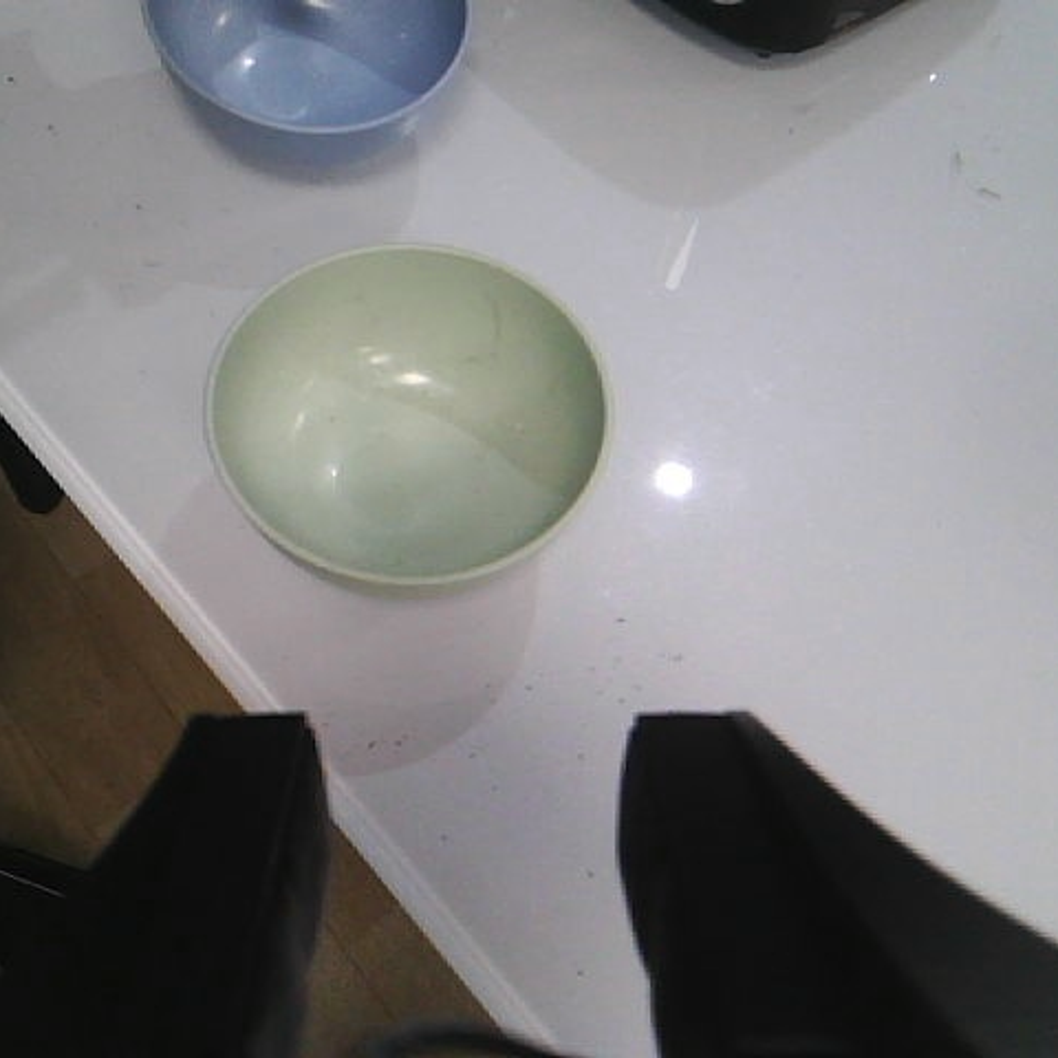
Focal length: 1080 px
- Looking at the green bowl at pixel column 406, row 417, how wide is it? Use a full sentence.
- Measured across, the green bowl at pixel column 406, row 417 comes to 5.0 in.
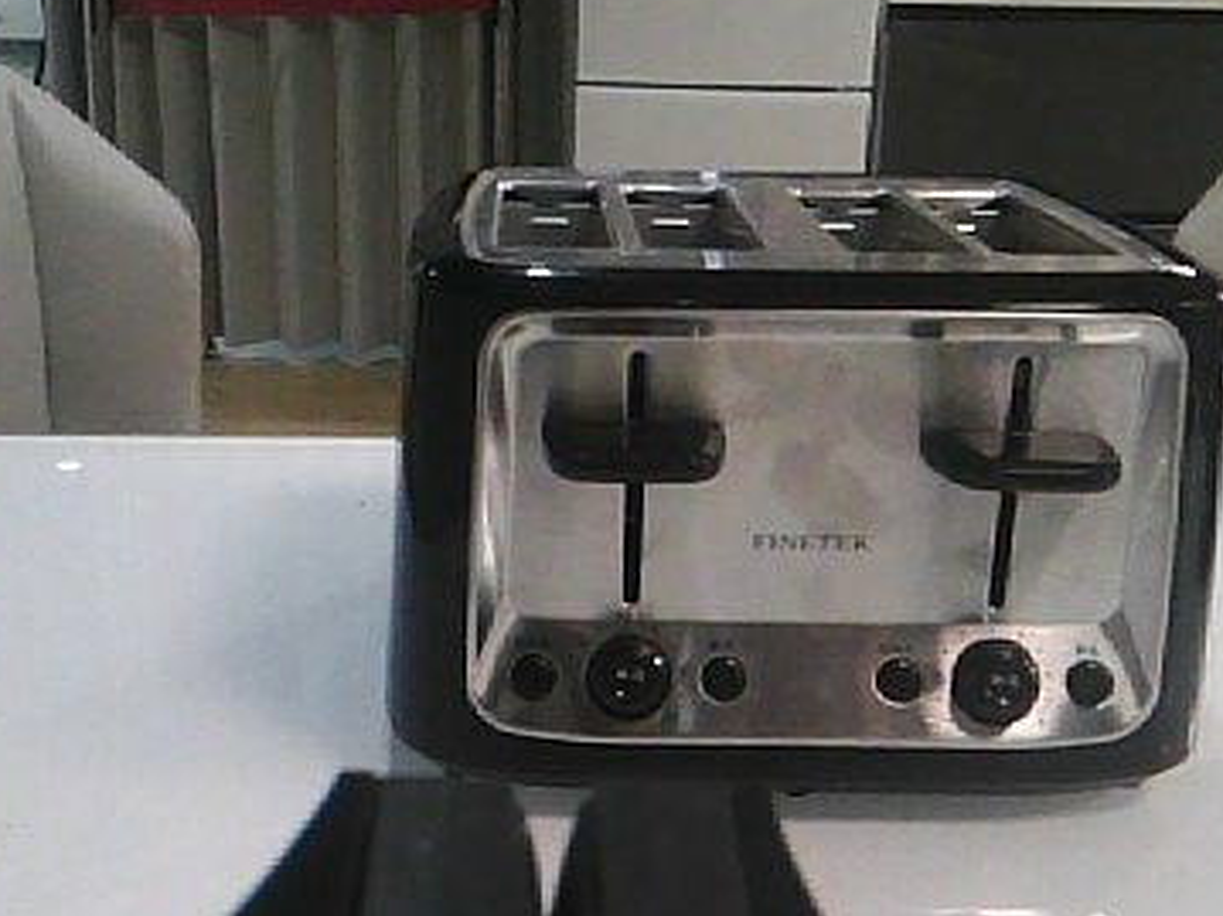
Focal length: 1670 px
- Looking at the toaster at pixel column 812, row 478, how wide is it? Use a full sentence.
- Measured across, the toaster at pixel column 812, row 478 comes to 10.0 in.
